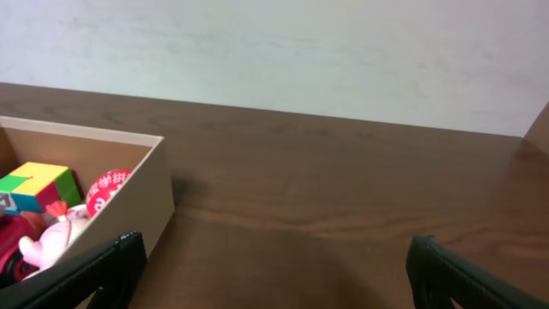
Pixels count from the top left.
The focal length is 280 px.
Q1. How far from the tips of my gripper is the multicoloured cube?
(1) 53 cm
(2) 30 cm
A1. (2) 30 cm

